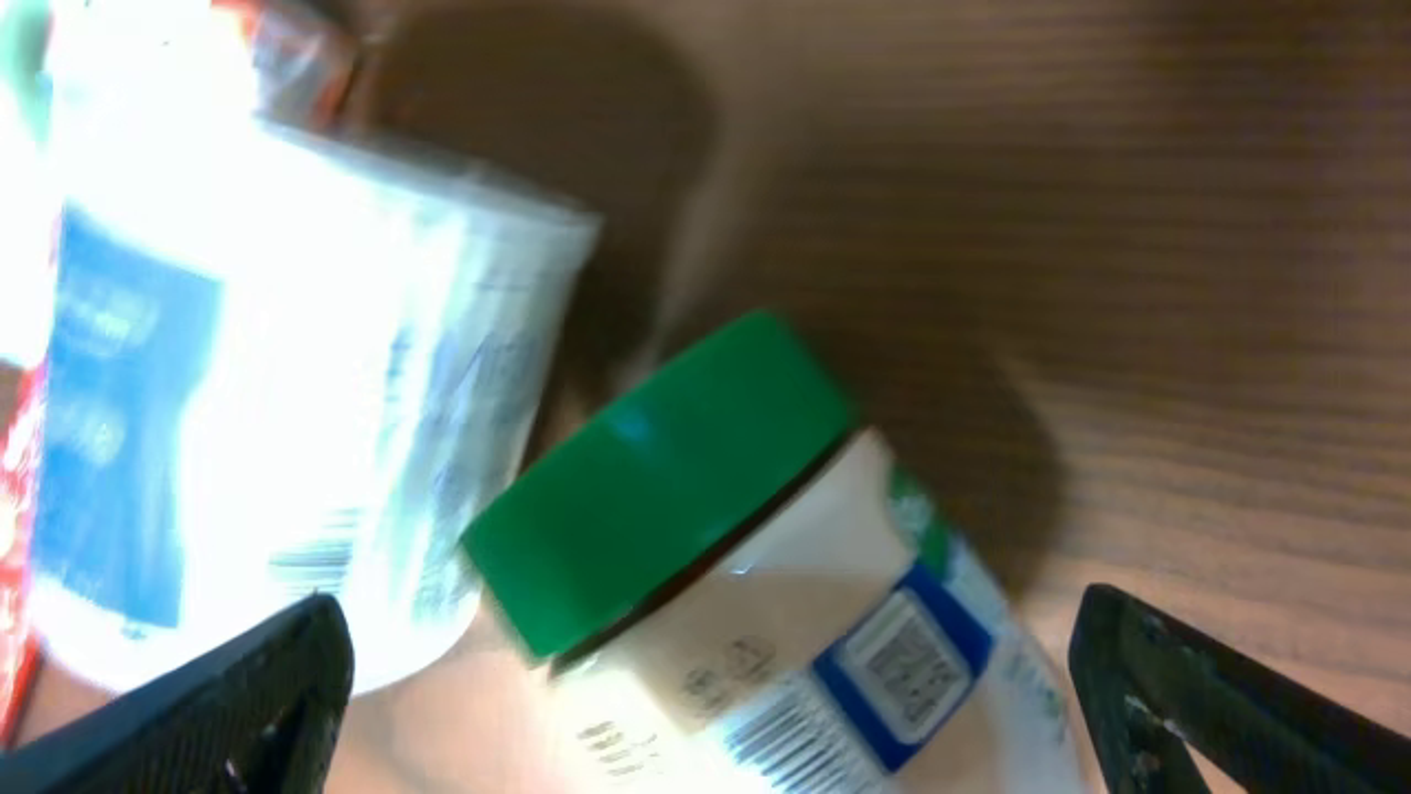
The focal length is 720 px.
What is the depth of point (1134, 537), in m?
0.14
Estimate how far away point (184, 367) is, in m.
0.09
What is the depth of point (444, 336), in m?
0.11
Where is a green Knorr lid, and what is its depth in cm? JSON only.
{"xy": [677, 462], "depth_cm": 9.1}
